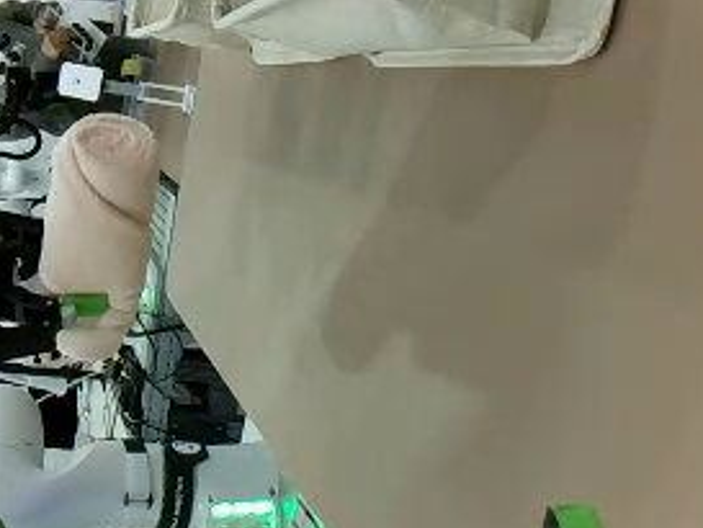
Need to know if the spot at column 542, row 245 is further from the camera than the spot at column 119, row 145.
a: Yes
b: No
b
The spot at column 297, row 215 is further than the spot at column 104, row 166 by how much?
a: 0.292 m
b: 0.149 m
b
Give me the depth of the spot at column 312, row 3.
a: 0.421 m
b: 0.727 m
a
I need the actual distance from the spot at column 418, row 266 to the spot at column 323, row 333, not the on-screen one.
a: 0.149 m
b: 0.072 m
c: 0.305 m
a
